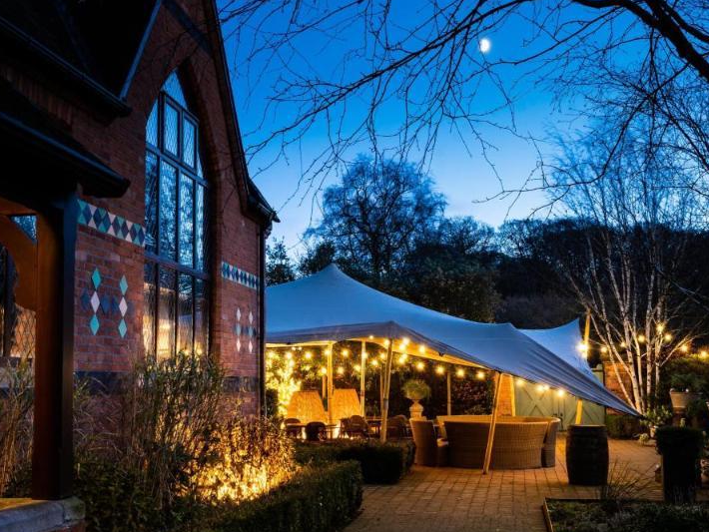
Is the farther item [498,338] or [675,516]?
[498,338]

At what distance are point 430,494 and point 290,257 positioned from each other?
2158 cm

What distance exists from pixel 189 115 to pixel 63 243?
22.8ft

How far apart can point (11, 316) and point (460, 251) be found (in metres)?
27.9

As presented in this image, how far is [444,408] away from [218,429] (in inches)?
623

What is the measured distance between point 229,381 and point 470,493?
12.2 ft

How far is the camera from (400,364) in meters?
22.2

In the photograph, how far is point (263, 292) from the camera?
43.3 ft

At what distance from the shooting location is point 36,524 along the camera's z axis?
3631 mm

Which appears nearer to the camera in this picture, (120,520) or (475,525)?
(120,520)

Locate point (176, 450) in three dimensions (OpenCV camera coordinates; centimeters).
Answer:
(-139, 144, 655)

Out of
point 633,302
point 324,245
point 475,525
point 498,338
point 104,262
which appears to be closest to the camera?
point 104,262

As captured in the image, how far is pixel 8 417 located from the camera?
510 cm

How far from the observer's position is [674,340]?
23571mm

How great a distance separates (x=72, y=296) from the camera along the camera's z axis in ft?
13.4

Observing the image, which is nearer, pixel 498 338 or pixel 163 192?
pixel 163 192

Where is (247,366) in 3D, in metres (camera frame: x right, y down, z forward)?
(-1.57, 1.48, 12.40)

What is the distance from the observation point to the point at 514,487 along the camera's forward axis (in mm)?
12574

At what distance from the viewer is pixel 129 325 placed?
8.44m

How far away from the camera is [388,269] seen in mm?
33224

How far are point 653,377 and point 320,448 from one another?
13439 mm

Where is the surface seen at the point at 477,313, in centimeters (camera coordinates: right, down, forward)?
(375, 147, 2616)

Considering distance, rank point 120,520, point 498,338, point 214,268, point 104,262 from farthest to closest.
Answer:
1. point 498,338
2. point 214,268
3. point 104,262
4. point 120,520
